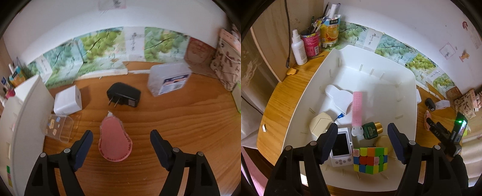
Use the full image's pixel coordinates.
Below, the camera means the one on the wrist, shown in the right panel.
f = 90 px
<question>Between the point at [402, 136] and the pink ribbed hair roller near [357, 110], which is at greater depth? Tell me briefly.</question>
<answer>The pink ribbed hair roller near [357, 110] is the more distant one.</answer>
<question>Camera distance of the multicoloured puzzle cube near [370, 160]? Tell me briefly.</question>
<answer>Depth: 142 millimeters.</answer>
<question>the gold cap near [378, 128] vs the point at [416, 71], which is further away
Tell me briefly.</question>
<answer>The point at [416, 71], it's more distant.</answer>
